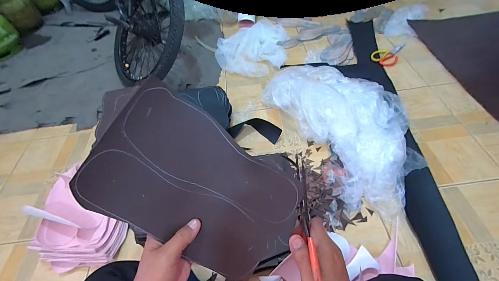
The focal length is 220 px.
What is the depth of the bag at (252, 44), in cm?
107.6
